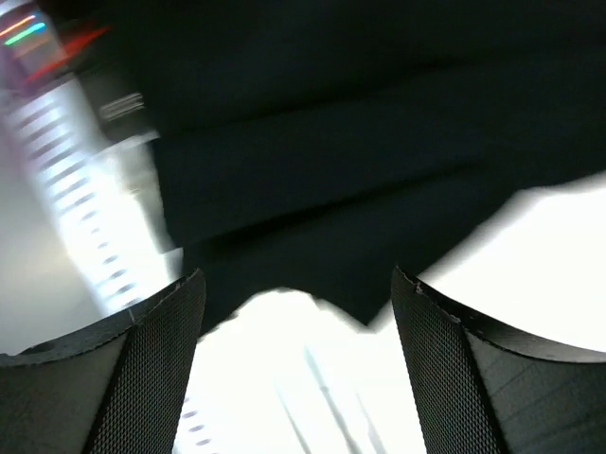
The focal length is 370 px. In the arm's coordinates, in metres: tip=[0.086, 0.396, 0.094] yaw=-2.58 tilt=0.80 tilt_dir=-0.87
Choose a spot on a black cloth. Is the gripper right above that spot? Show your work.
Black cloth: at (344, 136)
Going straight down, the gripper lands at: (316, 251)
Gap right in the picture ≈ 0.017 m
Gap up in the picture ≈ 0.071 m
Picture right, in the arm's axes = (cos(yaw), sin(yaw)) = (cos(-2.58), sin(-2.58)) = (-0.846, -0.533)
Picture up, in the arm's axes = (-sin(yaw), cos(yaw)) = (0.533, -0.846)
Move = gap right · picture right + gap up · picture up = 0.017 · (-0.846, -0.533) + 0.071 · (0.533, -0.846) = (0.023, -0.069) m
Target = tip + move = (0.086, 0.396) + (0.023, -0.069) = (0.109, 0.327) m
Distance to move = √(0.023² + (-0.069)²) = 0.073 m
Lined up (within 0.02 m)? 0.073 ≥ 0.02, so no
